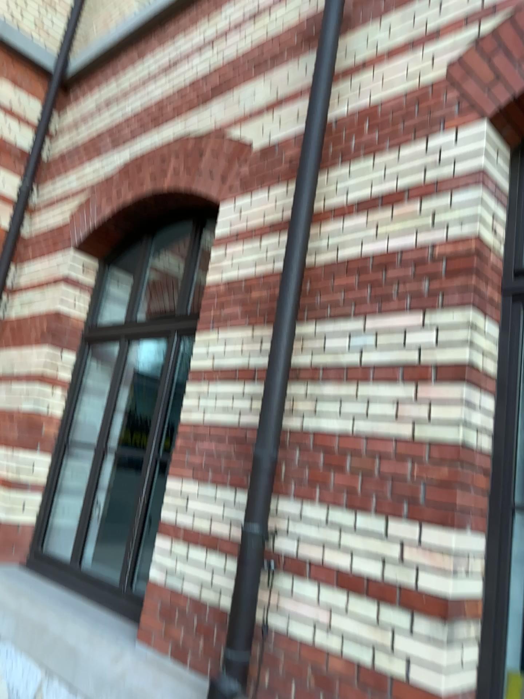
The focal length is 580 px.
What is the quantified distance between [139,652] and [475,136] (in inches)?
112

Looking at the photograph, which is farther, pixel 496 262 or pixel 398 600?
pixel 496 262

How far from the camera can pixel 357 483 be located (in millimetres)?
2221

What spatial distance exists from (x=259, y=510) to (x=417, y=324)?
965mm

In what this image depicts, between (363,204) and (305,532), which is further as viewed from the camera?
(363,204)

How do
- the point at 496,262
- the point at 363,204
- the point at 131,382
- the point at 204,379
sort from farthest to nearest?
the point at 131,382 → the point at 204,379 → the point at 363,204 → the point at 496,262

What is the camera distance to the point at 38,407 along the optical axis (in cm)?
443

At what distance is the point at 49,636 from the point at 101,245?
273 cm

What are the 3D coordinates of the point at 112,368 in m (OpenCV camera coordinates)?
(-1.12, 0.20, 4.33)

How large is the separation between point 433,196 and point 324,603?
166 centimetres

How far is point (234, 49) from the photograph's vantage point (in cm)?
388

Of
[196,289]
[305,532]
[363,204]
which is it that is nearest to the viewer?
[305,532]

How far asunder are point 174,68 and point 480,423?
372 centimetres

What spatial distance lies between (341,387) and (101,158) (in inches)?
140

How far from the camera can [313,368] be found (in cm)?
253

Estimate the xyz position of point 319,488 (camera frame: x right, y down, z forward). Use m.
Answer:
(0.23, 0.59, 2.33)

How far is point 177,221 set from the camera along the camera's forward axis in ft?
13.3

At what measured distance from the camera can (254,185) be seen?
326cm

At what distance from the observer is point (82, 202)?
4797 millimetres

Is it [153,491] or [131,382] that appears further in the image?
[131,382]

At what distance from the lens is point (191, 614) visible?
2588 millimetres

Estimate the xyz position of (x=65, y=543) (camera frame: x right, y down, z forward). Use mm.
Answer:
(-1452, 1494, 4289)

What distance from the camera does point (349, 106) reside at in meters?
2.87
